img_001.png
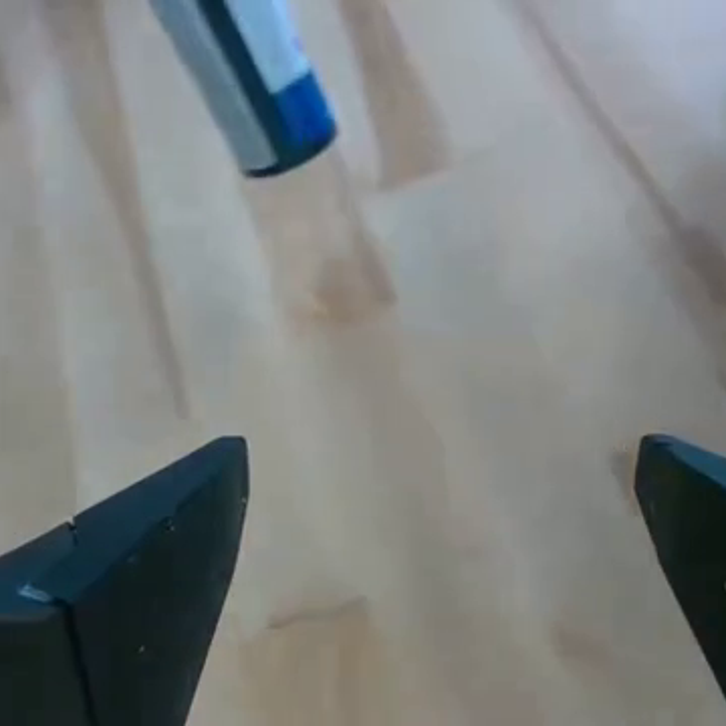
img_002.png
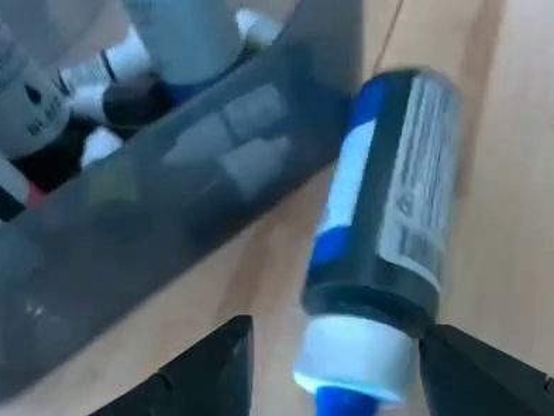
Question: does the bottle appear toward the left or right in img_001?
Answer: Left

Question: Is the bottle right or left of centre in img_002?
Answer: Right

